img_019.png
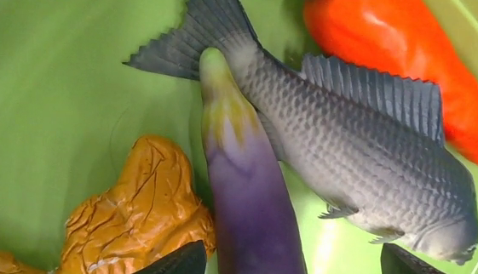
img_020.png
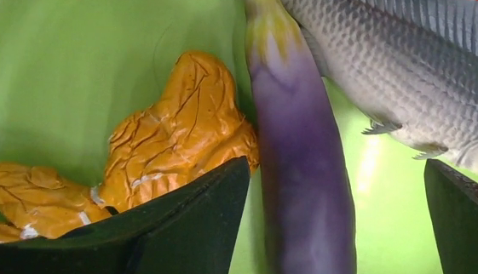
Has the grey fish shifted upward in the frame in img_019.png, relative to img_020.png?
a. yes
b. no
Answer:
b
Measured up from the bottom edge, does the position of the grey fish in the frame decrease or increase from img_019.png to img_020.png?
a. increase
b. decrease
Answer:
a
